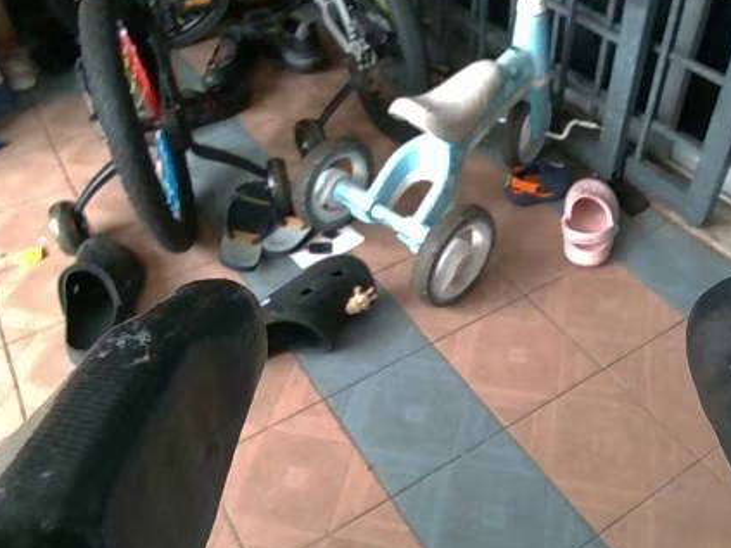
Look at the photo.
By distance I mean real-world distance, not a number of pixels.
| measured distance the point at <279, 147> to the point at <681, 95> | 2.5 feet |
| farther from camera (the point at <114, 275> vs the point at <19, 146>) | The point at <19, 146> |
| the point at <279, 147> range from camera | 4.7 feet |
